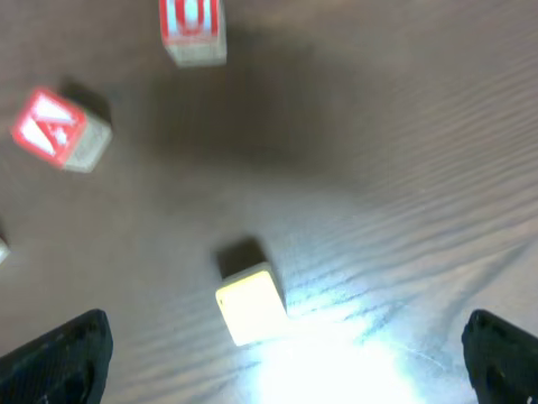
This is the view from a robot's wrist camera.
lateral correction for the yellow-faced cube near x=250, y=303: left
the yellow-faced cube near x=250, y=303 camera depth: 19 cm
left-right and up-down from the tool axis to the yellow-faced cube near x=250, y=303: left by 2 cm, down by 6 cm
